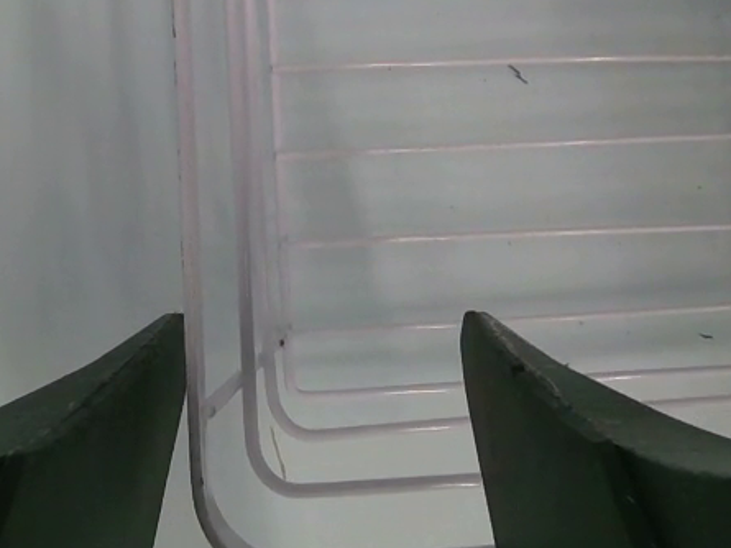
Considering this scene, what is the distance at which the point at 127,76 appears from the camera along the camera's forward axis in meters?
0.217

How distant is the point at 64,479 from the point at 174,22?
0.184 metres

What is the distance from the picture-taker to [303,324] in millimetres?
227

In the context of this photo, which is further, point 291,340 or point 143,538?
point 291,340

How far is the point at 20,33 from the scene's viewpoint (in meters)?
0.212

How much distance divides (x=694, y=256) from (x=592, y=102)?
0.230ft

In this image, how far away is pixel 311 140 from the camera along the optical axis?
226 mm

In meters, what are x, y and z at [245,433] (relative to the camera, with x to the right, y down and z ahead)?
(-0.043, 0.056, 0.226)

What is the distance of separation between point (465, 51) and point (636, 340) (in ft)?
0.410

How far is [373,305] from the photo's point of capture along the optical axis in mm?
230

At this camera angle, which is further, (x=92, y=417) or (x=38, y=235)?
(x=38, y=235)

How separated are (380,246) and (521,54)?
0.292 feet

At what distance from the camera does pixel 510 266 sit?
235 millimetres

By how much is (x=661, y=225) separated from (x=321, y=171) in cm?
12.9

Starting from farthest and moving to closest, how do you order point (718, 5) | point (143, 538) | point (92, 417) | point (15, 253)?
point (718, 5) > point (15, 253) > point (143, 538) > point (92, 417)

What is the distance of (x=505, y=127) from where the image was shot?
23.4cm

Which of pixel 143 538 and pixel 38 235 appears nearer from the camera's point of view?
pixel 143 538

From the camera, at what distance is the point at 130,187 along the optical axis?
21.8 centimetres

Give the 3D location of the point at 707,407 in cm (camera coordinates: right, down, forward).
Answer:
(12.8, 5.0, 24.5)

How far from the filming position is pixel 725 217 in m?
0.244

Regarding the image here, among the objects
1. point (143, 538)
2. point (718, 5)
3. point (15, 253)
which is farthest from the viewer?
point (718, 5)

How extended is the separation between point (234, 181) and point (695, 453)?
0.181 metres

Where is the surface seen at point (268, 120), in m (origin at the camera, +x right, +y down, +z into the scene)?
(-0.035, -0.056, 0.224)
